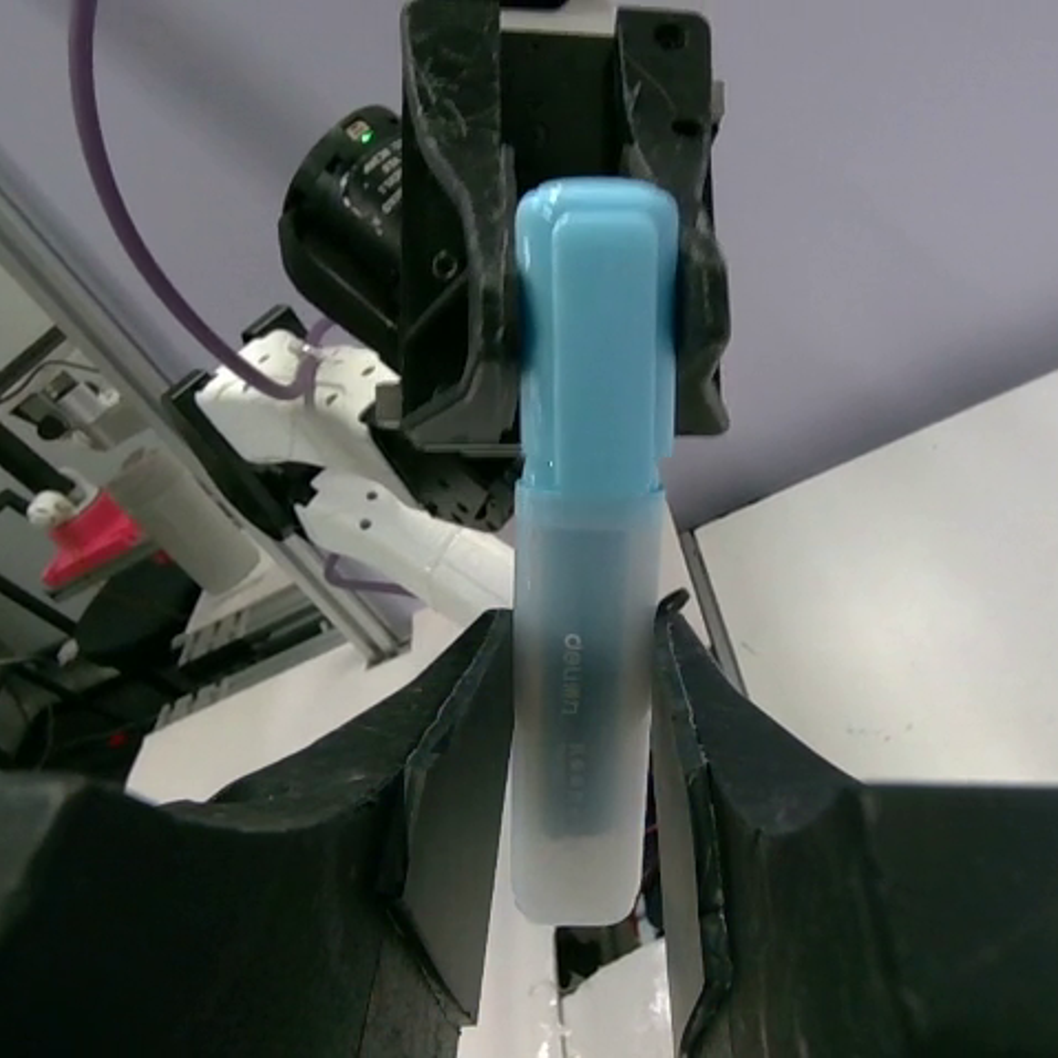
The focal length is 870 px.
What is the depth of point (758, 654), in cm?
62.9
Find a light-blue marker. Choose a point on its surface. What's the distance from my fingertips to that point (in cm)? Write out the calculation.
Where the fingertips would meet: pixel (581, 633), depth ≈ 14.9 cm
Light-blue marker: pixel (593, 531), depth ≈ 13.2 cm
Forward = object depth − fingertip depth = 13.2 − 14.9 = -1.7 cm
Right of the fingertips ≈ 0.2 cm
Down from the fingertips ≈ -1.8 cm
Distance = √(forward² + right² + down²) = √((-1.7)² + 0.2² + (-1.8)²) = 2.5 cm
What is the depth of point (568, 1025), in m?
0.485
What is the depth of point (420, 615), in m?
0.836
